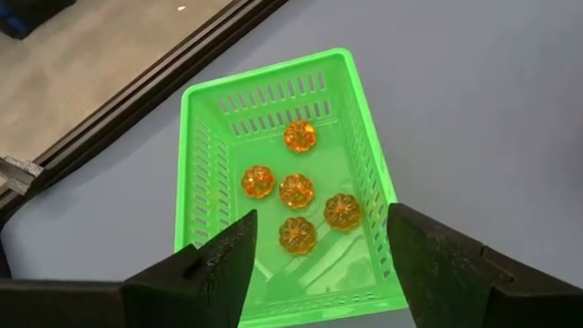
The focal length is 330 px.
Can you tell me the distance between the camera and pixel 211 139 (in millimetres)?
232

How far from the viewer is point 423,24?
11.21 inches

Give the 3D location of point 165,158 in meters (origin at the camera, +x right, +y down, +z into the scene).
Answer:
(-0.106, -0.004, 0.272)

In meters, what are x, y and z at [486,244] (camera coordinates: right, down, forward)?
(0.115, 0.047, 0.192)

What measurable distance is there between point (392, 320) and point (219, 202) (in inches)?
4.99

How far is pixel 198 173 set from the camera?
0.203 meters

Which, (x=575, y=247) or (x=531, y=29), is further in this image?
(x=531, y=29)

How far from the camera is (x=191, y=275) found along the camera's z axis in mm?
63

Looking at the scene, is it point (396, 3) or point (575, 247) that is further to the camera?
point (396, 3)

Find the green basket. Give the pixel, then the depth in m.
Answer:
[264, 101], 0.230 m

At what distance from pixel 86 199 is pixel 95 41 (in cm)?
182.2

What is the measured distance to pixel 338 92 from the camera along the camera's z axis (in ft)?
0.739

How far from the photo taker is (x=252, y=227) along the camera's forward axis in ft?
0.320

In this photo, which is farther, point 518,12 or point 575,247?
point 518,12

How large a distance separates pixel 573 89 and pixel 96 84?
1.781 meters

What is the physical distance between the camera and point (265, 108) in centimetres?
23.4

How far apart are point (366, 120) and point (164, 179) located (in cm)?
17.1

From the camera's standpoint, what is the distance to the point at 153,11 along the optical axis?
1.729 meters
